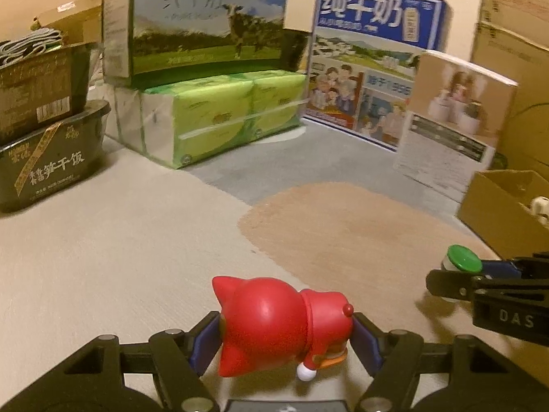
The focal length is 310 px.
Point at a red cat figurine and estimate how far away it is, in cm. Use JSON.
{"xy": [271, 324], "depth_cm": 12.0}
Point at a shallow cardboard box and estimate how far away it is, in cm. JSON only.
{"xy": [494, 210], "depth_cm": 28.3}
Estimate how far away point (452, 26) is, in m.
0.373
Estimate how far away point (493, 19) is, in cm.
29.9
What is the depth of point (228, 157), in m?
0.385
